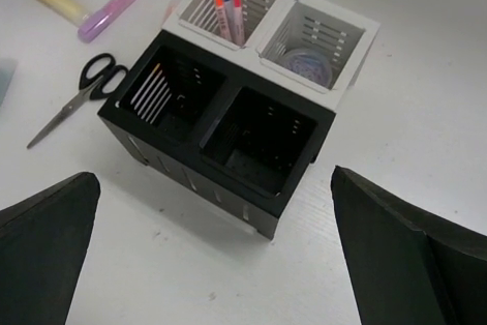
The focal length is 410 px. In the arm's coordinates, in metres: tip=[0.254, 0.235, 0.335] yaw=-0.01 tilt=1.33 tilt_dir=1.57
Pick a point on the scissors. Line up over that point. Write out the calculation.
Scissors: pixel (92, 86)
Going straight down, the gripper lands at: (242, 275)
Gap right in the image ~ -0.186 m
Gap up in the image ~ 0.230 m
Image right, in the arm's axes = (cos(yaw), sin(yaw)) = (cos(-0.01), sin(-0.01)) = (1.000, -0.010)
Image up, in the arm's axes = (-sin(yaw), cos(yaw)) = (0.010, 1.000)
Move = gap right * image right + gap up * image up = -0.186 * (1.000, -0.010) + 0.230 * (0.010, 1.000) = (-0.184, 0.232) m
New position = tip + move = (0.254, 0.235) + (-0.184, 0.232) = (0.070, 0.467) m
Length of the move = sqrt((-0.184)**2 + 0.232**2) = 0.296 m
Lined up to begin with (within 0.02 m)? 0.296 >= 0.02, so no
